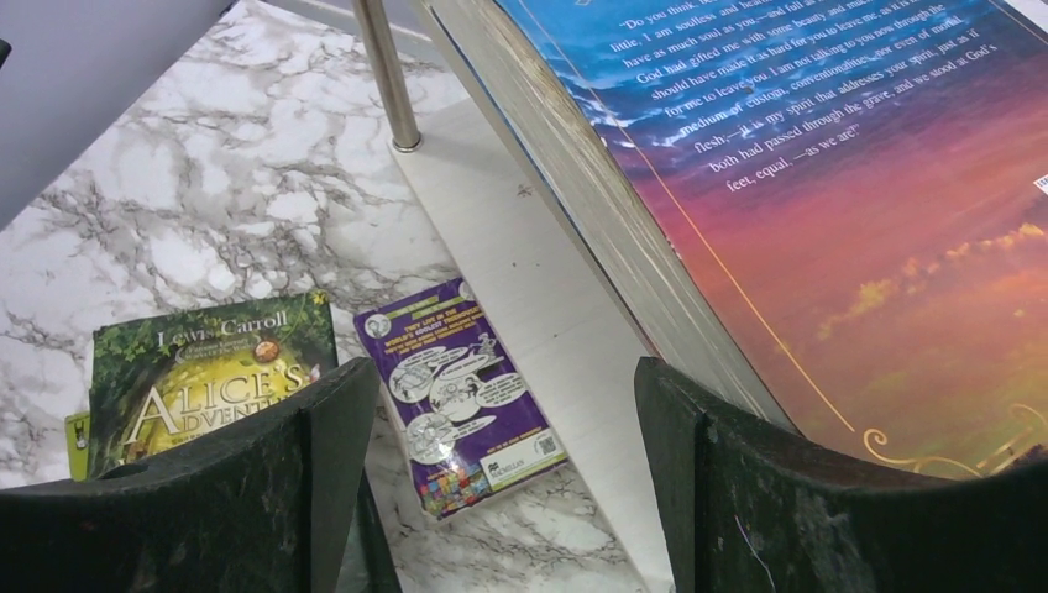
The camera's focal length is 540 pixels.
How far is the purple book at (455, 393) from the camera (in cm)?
48.2
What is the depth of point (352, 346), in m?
0.51
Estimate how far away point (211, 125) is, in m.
0.62
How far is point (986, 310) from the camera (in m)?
0.11
